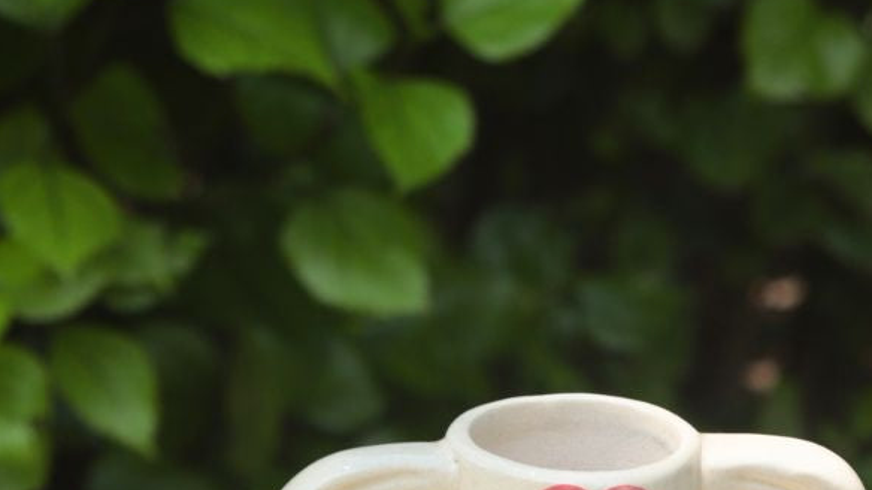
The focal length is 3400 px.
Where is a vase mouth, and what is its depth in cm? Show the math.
Pixel: (572, 435)
Edge pixels: (450, 432), (698, 438)
Apparent size = √((698 - 450)² + (438 - 432)²) = 248 px
Actual size ≈ 5.5 cm
Distance from the camera = focal length × actual size / apparent size = 3400 × 5.5 / 248 = 75.4 cm
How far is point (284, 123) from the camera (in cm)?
101.6
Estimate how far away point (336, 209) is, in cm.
99.5
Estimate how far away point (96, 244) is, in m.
0.95
